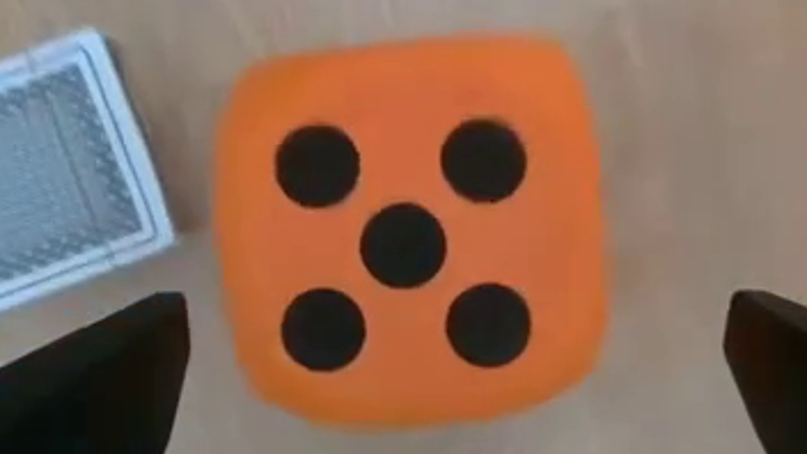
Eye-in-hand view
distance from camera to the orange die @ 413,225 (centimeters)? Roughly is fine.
14 cm.
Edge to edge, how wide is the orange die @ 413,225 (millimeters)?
76 mm.
